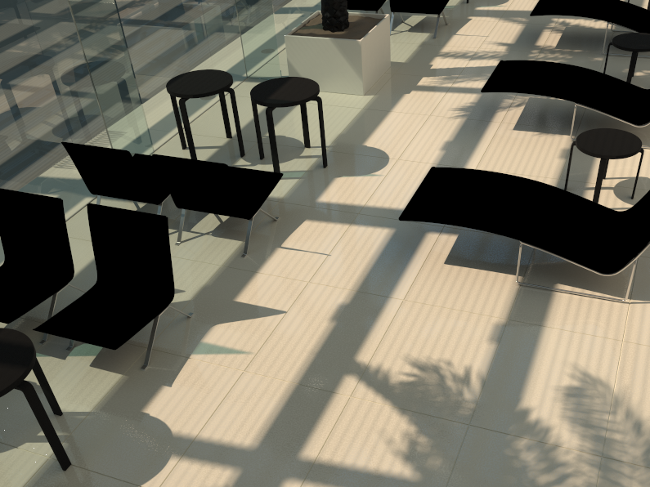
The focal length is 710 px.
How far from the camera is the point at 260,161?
7827mm

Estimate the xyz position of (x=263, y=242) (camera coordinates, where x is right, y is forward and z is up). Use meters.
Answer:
(-0.55, 6.47, 0.00)

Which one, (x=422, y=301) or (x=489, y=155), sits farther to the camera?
(x=489, y=155)

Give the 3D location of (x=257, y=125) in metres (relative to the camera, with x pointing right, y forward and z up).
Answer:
(-0.69, 7.66, 1.19)

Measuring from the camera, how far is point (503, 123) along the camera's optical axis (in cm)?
814

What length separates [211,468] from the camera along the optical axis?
169 inches

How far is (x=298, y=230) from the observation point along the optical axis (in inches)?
260

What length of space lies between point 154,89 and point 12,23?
6.43 ft

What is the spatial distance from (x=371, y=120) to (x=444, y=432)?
15.9 ft

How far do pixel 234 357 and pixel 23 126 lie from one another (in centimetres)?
296

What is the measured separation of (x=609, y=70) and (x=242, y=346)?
638cm

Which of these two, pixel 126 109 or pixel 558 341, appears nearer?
pixel 558 341

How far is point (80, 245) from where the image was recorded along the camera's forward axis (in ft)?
21.9

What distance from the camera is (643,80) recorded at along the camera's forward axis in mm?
8848

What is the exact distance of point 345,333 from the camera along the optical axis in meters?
5.30

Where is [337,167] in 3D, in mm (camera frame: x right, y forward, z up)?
(129, 7566, 759)

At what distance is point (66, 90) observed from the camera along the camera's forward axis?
692 cm

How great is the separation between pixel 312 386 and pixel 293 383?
136 millimetres

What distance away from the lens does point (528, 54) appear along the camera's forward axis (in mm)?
9866

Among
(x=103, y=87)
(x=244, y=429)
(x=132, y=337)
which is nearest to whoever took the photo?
(x=244, y=429)

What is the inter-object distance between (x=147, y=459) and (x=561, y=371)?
2.82 m

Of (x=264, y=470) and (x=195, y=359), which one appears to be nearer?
(x=264, y=470)

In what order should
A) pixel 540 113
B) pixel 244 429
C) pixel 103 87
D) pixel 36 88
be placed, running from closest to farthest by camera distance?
pixel 244 429 → pixel 36 88 → pixel 103 87 → pixel 540 113
